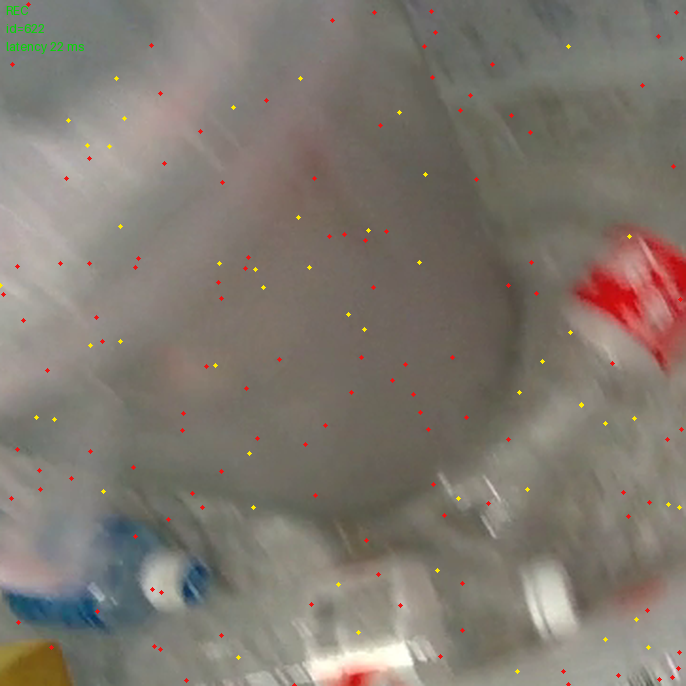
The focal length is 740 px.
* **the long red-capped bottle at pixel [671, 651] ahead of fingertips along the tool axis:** 0.152 metres
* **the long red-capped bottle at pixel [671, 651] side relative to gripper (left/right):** right
